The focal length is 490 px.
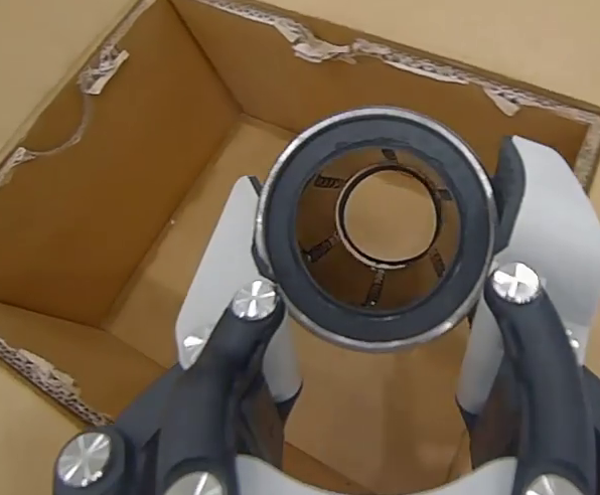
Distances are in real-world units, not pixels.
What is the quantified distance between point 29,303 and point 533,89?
1.125ft

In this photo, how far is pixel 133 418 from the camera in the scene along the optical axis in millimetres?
87

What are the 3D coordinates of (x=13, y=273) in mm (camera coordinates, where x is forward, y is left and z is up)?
(335, 179, -15)

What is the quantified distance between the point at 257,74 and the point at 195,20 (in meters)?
0.056

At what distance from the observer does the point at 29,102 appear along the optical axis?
301 mm

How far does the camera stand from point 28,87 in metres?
0.301

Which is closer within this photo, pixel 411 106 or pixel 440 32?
pixel 440 32

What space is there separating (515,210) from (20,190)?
0.307 meters

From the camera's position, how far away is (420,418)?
0.333m

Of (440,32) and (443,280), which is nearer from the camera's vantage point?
(443,280)

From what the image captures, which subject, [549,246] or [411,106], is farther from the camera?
[411,106]

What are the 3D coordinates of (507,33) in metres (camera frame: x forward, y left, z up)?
(0.229, -0.107, 0.113)

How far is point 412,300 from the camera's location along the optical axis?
96 mm

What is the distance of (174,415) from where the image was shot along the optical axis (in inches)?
3.07

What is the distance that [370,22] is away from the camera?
256 mm

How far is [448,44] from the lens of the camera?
23.8 cm

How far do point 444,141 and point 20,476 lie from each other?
22.8cm

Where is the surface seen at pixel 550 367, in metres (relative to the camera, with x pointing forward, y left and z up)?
(0.069, -0.037, -0.019)

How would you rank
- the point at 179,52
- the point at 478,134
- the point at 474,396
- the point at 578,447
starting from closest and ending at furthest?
the point at 578,447 < the point at 474,396 < the point at 478,134 < the point at 179,52

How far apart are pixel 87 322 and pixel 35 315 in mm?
63

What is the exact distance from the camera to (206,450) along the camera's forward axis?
73 mm

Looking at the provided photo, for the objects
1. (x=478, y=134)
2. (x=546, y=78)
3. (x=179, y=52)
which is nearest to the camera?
(x=546, y=78)
